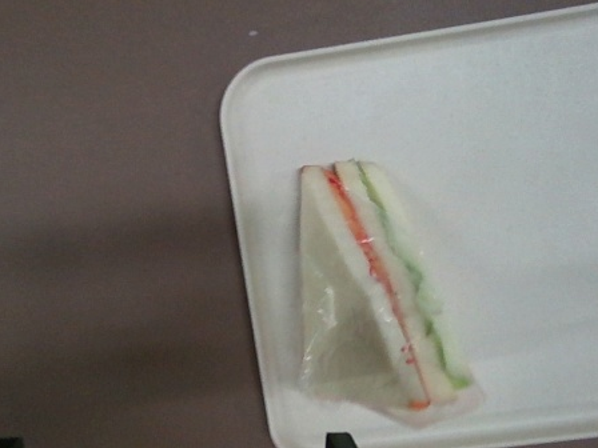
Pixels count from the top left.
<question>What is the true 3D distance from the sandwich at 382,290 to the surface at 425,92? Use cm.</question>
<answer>approx. 12.1 cm</answer>
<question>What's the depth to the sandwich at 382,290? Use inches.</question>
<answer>approx. 12.5 in</answer>
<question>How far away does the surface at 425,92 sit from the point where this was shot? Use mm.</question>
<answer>approx. 324 mm</answer>
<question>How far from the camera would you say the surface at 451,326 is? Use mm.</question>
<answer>approx. 344 mm</answer>
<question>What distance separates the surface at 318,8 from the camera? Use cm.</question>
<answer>approx. 31.6 cm</answer>
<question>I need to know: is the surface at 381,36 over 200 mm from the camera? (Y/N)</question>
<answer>Y</answer>
